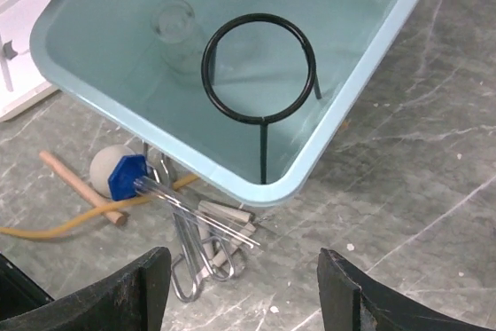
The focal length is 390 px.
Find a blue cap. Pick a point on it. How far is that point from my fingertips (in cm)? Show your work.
Where the fingertips would meet: pixel (243, 259), depth ≈ 14.9 cm
Blue cap: pixel (130, 170), depth ≈ 40.5 cm
Ahead = object depth − fingertip depth = 40.5 − 14.9 = 25.6 cm
Right of the fingertips ≈ -12.9 cm
Down from the fingertips ≈ -6.1 cm
Total distance = √(ahead² + right² + down²) = √(25.6² + (-12.9)² + (-6.1)²) = 29.3 cm
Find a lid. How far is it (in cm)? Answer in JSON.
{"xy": [12, 86], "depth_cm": 52.2}
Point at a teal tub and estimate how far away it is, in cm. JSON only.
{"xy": [98, 48], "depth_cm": 29.1}
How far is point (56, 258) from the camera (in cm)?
45.6
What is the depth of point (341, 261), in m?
0.125
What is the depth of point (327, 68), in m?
0.400
